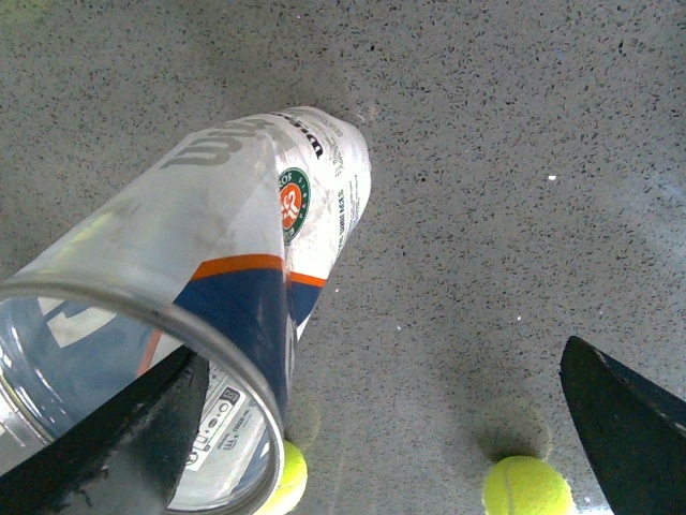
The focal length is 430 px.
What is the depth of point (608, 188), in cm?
25.2
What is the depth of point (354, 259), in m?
0.301
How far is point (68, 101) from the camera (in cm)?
28.2
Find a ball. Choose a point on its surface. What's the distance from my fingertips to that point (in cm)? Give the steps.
Where the fingertips would meet: at (380, 354), depth ≈ 10.2 cm
Ball: at (522, 485), depth ≈ 33.5 cm
Forward = object depth - fingertip depth = 33.5 - 10.2 = 23.3 cm
Right of the fingertips ≈ 13.3 cm
Down from the fingertips ≈ 15.3 cm
Total distance = sqrt(forward^2 + right^2 + down^2) = sqrt(23.3^2 + 13.3^2 + 15.3^2) = 30.9 cm
